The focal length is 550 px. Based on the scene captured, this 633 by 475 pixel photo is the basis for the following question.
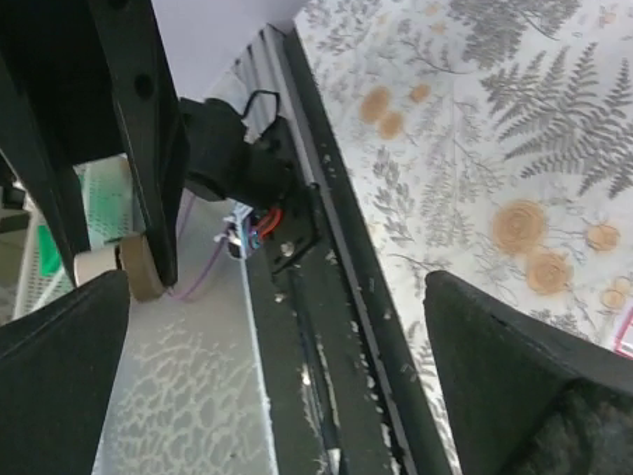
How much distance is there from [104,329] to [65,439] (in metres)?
0.026

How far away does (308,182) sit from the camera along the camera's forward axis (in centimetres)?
57.9

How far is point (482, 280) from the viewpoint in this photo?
39.6 centimetres

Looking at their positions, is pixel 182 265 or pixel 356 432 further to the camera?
pixel 182 265

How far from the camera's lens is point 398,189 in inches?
19.04

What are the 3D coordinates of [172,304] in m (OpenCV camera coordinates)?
(-0.190, 0.088, 0.717)

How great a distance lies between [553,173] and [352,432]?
0.799 feet

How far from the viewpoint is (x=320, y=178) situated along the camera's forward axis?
22.94 inches

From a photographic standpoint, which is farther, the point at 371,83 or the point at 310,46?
the point at 310,46

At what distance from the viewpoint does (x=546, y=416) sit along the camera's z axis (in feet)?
0.264

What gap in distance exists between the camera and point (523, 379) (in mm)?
88

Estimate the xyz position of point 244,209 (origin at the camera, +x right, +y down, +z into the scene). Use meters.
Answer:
(-0.088, -0.034, 0.658)

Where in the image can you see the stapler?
[122, 264]

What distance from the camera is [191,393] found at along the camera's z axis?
2.025ft

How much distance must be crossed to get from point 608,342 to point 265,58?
0.586 meters

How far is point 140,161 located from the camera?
0.208m

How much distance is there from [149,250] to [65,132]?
7.3 cm

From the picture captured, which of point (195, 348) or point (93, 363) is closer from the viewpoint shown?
point (93, 363)
